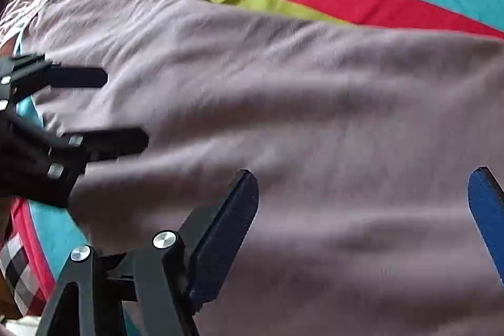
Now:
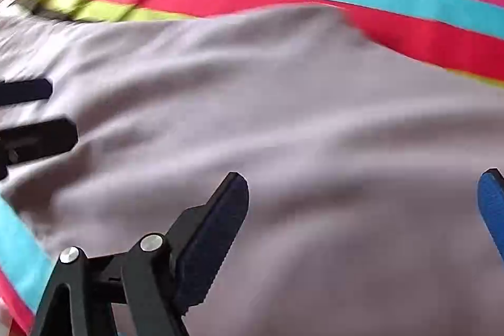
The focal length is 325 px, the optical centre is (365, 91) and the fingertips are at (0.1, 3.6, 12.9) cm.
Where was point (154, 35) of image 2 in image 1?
[278, 33]
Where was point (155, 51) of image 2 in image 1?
[280, 57]
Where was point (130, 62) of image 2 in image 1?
[244, 65]
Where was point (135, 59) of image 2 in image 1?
[252, 63]
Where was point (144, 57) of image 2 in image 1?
[264, 62]
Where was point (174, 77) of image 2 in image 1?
[301, 98]
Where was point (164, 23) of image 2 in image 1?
[292, 20]
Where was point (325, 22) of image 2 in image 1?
out of view
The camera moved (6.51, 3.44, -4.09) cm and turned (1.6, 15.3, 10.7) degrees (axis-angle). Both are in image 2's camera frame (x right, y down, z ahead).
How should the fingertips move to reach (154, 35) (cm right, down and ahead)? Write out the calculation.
Same point in image 1: (278, 33)
Lens distortion: too large to triangulate
Estimated depth ≈ 26.2 cm
Right of the camera ≈ -20.4 cm
Down from the camera ≈ -5.4 cm
From the fingertips = (right, down, depth) - fingertips = (-20.4, -5.4, 26.2) - (0.1, 3.6, 12.9) = (-20.5, -9.0, 13.3) cm
Between the fingers? no
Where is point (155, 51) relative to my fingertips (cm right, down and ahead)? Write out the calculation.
Same point in image 1: (280, 57)
Lens distortion: too large to triangulate
Estimated depth ≈ 25.1 cm
Right of the camera ≈ -19.2 cm
Down from the camera ≈ -3.7 cm
From the fingertips = (right, down, depth) - fingertips = (-19.2, -3.7, 25.1) - (0.1, 3.6, 12.9) = (-19.3, -7.3, 12.2) cm
Between the fingers? no
